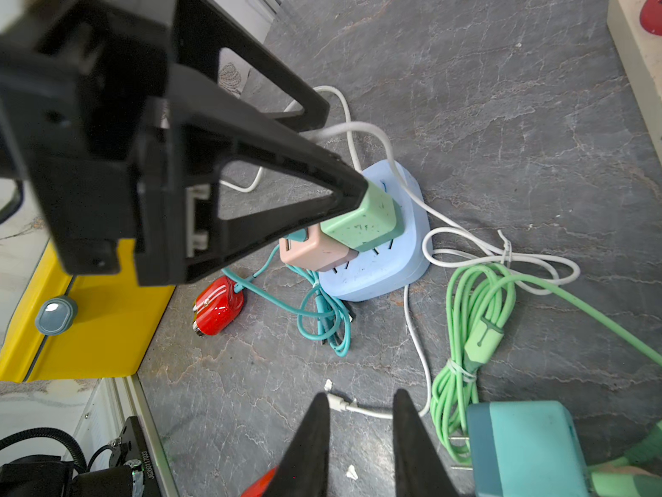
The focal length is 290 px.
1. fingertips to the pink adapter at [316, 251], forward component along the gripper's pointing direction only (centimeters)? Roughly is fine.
11cm
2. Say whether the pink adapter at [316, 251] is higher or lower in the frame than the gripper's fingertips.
higher
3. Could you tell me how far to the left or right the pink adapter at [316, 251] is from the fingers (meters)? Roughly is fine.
0.03m to the left
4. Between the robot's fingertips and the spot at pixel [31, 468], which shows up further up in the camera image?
the robot's fingertips
